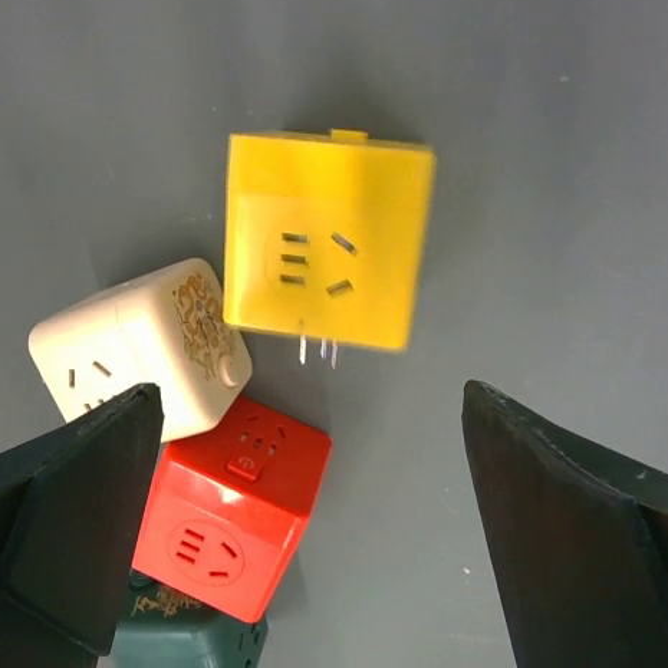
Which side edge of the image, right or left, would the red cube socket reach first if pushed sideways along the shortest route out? left
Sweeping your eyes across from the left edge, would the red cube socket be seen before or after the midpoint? before
